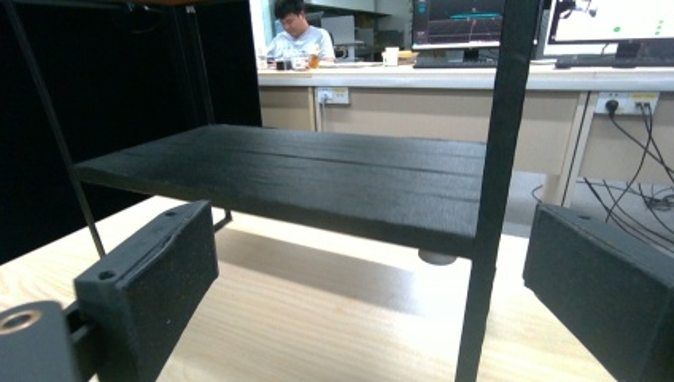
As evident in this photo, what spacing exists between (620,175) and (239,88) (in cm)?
156.7

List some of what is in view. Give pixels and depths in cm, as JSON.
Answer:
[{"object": "desk", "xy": [445, 75], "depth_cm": 143.1}]

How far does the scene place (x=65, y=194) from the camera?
1.184 m

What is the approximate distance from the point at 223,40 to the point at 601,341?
62.46 inches

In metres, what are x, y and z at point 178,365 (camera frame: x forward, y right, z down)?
(0.317, -0.146, 0.161)

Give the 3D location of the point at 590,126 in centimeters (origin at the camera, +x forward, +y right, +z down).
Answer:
(129.1, 95.2, -24.3)

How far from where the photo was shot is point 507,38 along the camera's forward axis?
0.142m

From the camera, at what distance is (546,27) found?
5.275 ft

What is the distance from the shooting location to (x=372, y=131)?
5.557 feet

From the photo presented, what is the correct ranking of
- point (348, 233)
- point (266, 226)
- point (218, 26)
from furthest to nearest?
point (218, 26) → point (266, 226) → point (348, 233)

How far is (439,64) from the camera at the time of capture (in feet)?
5.469

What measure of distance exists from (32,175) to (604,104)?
1.960 m

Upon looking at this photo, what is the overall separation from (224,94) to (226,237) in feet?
3.705

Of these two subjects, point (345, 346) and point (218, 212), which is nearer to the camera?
point (345, 346)

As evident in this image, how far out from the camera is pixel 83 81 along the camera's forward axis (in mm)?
1190

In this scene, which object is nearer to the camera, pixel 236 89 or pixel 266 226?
pixel 266 226

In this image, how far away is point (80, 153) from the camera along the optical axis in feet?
3.932

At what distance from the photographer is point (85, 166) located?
314 mm
